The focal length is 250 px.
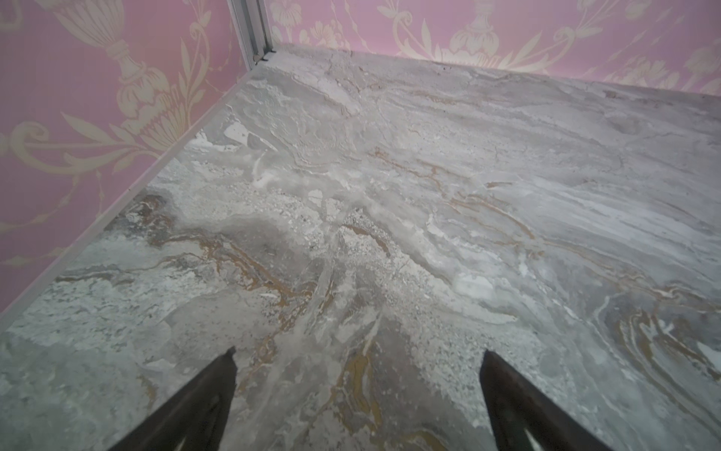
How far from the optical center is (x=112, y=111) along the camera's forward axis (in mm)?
233

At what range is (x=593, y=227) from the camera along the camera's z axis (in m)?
0.183

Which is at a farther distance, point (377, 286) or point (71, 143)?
point (71, 143)

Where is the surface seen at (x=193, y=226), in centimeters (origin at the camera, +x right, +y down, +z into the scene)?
(-11.4, 0.3, 17.5)

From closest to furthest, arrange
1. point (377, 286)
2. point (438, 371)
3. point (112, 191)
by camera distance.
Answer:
point (438, 371) → point (377, 286) → point (112, 191)

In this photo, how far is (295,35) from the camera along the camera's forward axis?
0.393 meters

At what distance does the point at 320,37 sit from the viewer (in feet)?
1.272

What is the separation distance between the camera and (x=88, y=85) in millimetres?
212

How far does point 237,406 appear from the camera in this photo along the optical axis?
0.117 metres

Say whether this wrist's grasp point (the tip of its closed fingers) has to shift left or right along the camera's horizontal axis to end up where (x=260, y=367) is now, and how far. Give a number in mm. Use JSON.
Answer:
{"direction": "left", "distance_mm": 48}

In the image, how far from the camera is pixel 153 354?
12.9cm

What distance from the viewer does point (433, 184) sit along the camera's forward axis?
204mm

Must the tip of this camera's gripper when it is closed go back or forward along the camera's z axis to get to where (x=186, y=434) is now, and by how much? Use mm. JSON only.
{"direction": "back", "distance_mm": 24}

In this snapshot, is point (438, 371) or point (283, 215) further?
point (283, 215)

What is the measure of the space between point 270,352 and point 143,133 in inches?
10.58

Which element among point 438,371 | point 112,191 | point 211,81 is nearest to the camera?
point 438,371

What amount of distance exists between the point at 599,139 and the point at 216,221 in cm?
34.8

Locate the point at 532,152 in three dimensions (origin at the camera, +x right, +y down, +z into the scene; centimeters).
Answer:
(16.1, -5.9, 23.2)

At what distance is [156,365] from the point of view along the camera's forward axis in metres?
0.126

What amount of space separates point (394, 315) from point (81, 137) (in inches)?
11.32

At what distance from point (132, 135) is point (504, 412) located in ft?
1.155

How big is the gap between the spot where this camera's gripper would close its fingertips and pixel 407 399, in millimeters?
46

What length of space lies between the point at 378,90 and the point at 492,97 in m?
0.129

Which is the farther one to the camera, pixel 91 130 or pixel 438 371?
pixel 91 130

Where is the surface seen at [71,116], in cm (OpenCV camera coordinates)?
(-23.2, -7.9, 20.5)

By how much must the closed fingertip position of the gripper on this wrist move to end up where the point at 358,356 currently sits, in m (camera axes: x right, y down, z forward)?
(0.001, 0.014, 0.036)

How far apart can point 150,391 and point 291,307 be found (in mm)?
72
